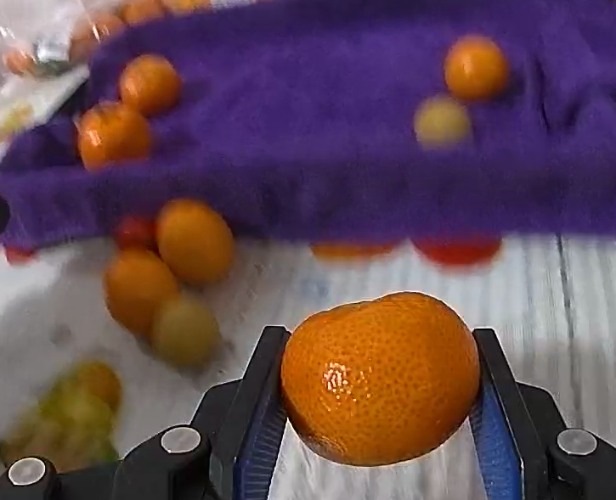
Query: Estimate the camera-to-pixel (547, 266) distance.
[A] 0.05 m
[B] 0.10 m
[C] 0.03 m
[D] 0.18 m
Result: D
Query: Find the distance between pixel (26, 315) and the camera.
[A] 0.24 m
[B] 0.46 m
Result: A
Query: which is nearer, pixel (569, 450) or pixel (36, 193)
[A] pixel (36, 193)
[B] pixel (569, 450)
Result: B
